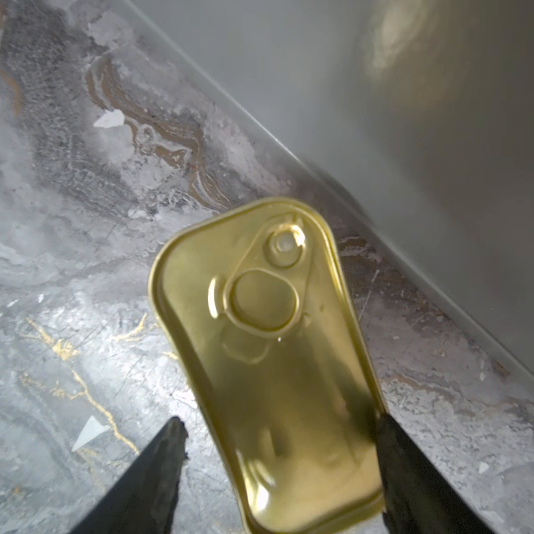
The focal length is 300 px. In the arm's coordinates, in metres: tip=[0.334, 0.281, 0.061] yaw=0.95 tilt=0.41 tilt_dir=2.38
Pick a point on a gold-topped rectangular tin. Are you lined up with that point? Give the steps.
Gold-topped rectangular tin: at (269, 360)
Going straight down, the gripper lands at: (275, 432)
Gap right in the picture: about -0.003 m
Gap up in the picture: about 0.023 m
Picture right, in the arm's axes = (cos(yaw), sin(yaw)) = (cos(0.95), sin(0.95)) = (0.582, 0.813)
Picture up, in the arm's axes = (-sin(yaw), cos(yaw)) = (-0.813, 0.582)
Move = gap right * picture right + gap up * picture up = -0.003 * (0.582, 0.813) + 0.023 * (-0.813, 0.582) = (-0.020, 0.011) m
New position = tip + move = (0.334, 0.281) + (-0.020, 0.011) = (0.314, 0.292) m
Length of the move = sqrt((-0.020)^2 + 0.011^2) = 0.023 m
Lined up (within 0.02 m)? 0.023 >= 0.02, so no
